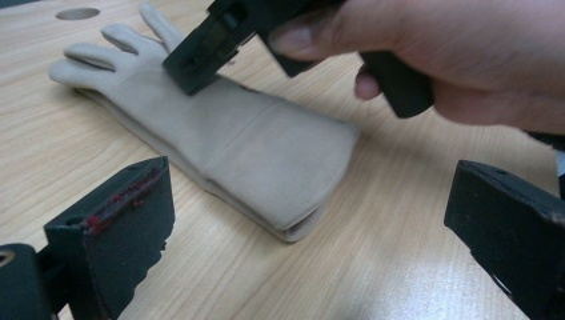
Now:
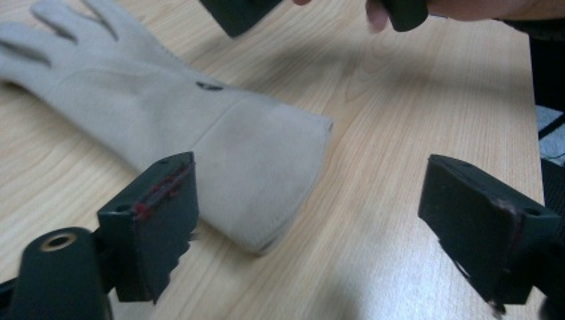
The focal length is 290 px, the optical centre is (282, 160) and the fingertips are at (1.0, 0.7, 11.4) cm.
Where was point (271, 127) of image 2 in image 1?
[303, 125]
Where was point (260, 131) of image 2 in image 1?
[294, 127]
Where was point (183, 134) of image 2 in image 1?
[227, 127]
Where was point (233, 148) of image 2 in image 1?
[270, 141]
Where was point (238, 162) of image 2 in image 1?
[274, 152]
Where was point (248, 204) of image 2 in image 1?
[282, 188]
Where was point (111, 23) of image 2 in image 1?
[166, 42]
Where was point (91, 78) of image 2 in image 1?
[149, 77]
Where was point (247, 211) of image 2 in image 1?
[280, 194]
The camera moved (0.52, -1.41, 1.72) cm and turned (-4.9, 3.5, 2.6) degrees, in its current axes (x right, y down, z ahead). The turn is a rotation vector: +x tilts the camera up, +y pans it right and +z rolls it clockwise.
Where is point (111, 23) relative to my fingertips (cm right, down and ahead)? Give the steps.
Same point in image 1: (166, 42)
Lens distortion: small, but there's too little parallax to triangulate reliably
Estimated depth ≈ 19.0 cm
Right of the camera ≈ -11.4 cm
Down from the camera ≈ -9.1 cm
Offset = (right, down, depth) - fingertips = (-11.4, -9.1, 19.0) - (1.0, 0.7, 11.4) = (-12.4, -9.8, 7.6) cm
Is that point where the fingertips would close? no
